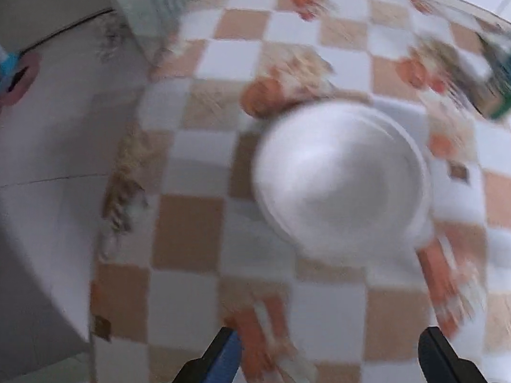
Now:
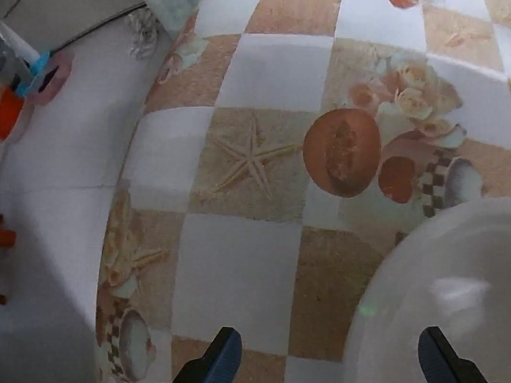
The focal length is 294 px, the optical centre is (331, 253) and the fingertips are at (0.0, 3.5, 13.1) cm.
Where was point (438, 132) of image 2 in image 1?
[316, 86]
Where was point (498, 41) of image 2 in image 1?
[369, 34]
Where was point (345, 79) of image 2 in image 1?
[265, 63]
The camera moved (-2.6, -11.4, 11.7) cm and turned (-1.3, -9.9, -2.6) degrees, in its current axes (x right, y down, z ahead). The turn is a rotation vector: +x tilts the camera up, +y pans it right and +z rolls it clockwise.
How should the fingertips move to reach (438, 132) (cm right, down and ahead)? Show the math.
Match in image 1: (316, 86)
Lens distortion: too large to triangulate
Estimated depth: about 16.2 cm
Right of the camera: about 6.7 cm
Down from the camera: about -7.5 cm
Offset = (right, down, depth) - fingertips = (6.7, -7.5, 16.2) - (0.0, 3.5, 13.1) = (6.7, -11.0, 3.1) cm
Between the fingers? no
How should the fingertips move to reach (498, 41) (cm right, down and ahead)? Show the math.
Match in image 1: (369, 34)
Lens distortion: too large to triangulate
Estimated depth: about 17.0 cm
Right of the camera: about 14.3 cm
Down from the camera: about -18.2 cm
Offset = (right, down, depth) - fingertips = (14.3, -18.2, 17.0) - (0.0, 3.5, 13.1) = (14.3, -21.7, 3.9) cm
Between the fingers? no
